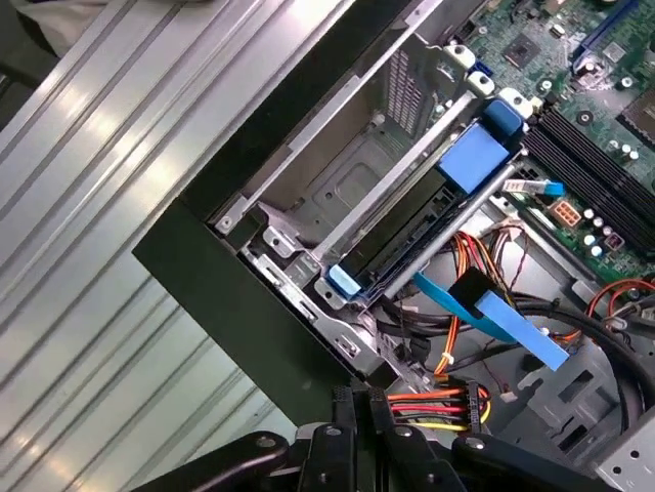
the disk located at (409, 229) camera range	19.4 centimetres
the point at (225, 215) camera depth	19.2 centimetres
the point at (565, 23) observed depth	31.4 centimetres
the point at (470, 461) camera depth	10.4 centimetres
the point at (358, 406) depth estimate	14.8 centimetres
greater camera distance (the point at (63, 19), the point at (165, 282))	the point at (63, 19)
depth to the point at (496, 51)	32.0 centimetres
